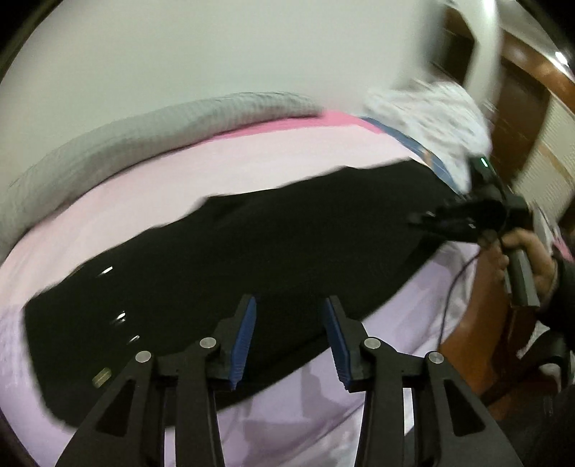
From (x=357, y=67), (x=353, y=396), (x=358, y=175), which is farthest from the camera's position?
(x=357, y=67)

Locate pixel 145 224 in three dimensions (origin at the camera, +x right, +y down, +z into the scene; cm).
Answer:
(-19.5, -2.6, 25.7)

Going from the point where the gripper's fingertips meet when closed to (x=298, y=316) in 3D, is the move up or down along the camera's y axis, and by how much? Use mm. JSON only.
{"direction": "down", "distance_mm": 32}

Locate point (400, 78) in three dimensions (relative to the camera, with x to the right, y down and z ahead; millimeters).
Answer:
(599, -881, 818)

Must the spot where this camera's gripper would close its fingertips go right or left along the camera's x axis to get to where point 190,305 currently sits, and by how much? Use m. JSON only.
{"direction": "left", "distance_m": 0.088}

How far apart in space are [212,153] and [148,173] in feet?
0.42

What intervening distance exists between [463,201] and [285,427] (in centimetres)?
30.9

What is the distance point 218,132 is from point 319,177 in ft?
0.88

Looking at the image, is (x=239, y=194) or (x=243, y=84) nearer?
(x=239, y=194)

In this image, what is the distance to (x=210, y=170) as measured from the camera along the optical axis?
0.35 m

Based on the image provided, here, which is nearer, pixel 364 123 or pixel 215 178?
pixel 215 178

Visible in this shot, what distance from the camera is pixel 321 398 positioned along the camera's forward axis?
154 mm

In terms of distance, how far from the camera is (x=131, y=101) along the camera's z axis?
13.96 inches

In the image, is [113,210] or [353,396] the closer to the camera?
[353,396]

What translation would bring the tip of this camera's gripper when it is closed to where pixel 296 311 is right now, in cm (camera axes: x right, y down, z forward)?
(0.8, 2.8, 6.8)

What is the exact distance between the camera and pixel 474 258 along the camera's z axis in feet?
0.98

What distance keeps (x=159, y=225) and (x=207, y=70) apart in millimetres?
459

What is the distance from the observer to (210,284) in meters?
0.20

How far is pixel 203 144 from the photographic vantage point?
1.343 feet

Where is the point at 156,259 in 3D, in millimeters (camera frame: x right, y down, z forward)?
(-136, 16, 199)

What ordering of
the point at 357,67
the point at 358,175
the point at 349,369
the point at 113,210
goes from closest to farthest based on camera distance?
1. the point at 349,369
2. the point at 113,210
3. the point at 358,175
4. the point at 357,67

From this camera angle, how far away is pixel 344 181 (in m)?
0.34

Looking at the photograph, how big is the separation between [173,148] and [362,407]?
20.22 inches

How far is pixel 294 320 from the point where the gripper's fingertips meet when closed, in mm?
71

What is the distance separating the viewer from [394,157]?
48.5cm

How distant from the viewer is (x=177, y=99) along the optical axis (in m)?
0.43

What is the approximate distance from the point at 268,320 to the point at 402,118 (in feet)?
3.09
